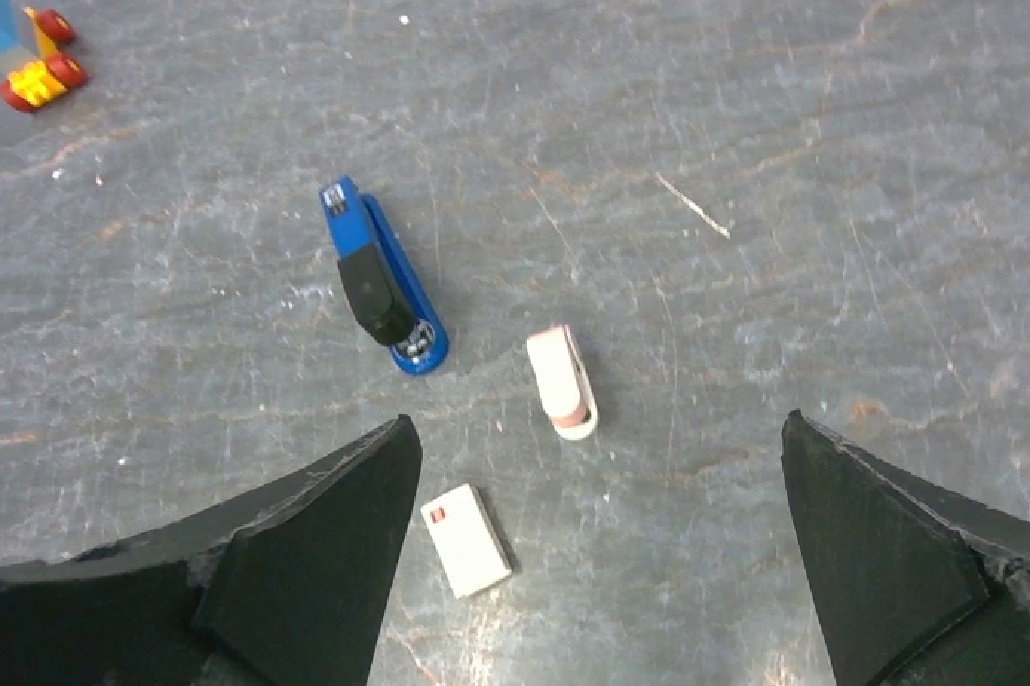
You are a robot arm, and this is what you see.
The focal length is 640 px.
<question>How long is the white box at (475,564) physically?
A. 26 mm B. 13 mm C. 118 mm D. 56 mm</question>
<answer>D.</answer>
<question>Please work out how wide the white box at (475,564) is.
A. 15 mm B. 33 mm C. 72 mm D. 7 mm</question>
<answer>B.</answer>
